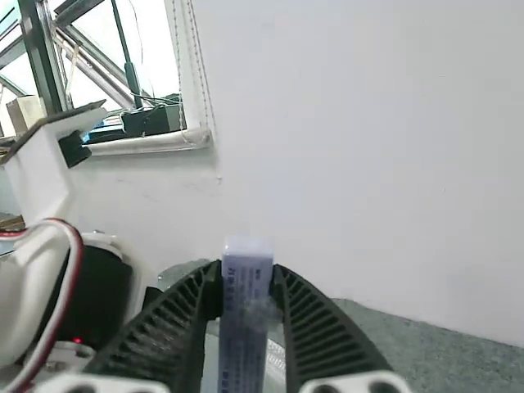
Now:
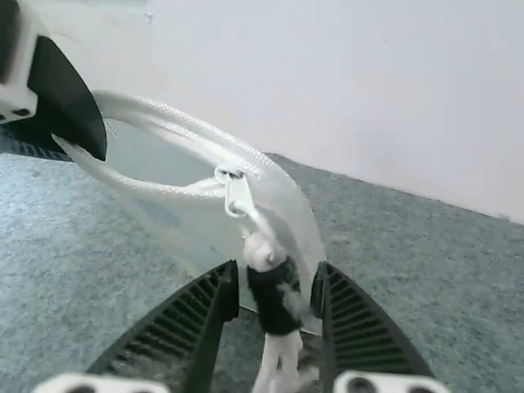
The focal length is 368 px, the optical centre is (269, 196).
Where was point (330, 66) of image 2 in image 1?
[392, 213]
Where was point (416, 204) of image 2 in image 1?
[517, 357]
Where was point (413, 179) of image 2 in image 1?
[506, 325]
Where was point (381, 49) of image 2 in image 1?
[442, 196]
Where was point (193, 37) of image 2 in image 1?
[258, 193]
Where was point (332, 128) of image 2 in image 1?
[404, 271]
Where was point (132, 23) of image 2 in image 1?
[204, 185]
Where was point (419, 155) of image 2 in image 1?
[508, 299]
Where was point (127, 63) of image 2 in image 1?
[199, 217]
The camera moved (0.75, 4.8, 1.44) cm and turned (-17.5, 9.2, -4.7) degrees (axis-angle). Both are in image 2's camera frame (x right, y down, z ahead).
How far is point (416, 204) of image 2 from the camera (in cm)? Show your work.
Match in image 1: (517, 357)
Lens distortion: small
With the camera's turn undone = (517, 357) rotated by (17.5, -9.2, 4.7) degrees = (416, 242)
Parallax in y = 242 − 204 = 38 px
Pixels from centre = 242 − 196 = 46 px
Depth = (focal length × move down − pixels from centre × move ahead) / parallax = (368 × 4.8 − 46 × 1.44) / 38 = (1766.4 − 66.24) / 38 = 1700.16 / 38 = 44.7 cm
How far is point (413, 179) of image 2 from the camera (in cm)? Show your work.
Match in image 1: (506, 325)
Lens distortion: small
With the camera's turn undone = (506, 325) rotated by (17.5, -9.2, 4.7) degrees = (413, 216)
Parallax in y = 216 − 179 = 37 px
Pixels from centre = 216 − 196 = 20 px
Depth = (focal length × move down − pixels from centre × move ahead) / parallax = (368 × 4.8 − 20 × 1.44) / 37 = (1766.4 − 28.8) / 37 = 1737.6 / 37 = 47.0 cm
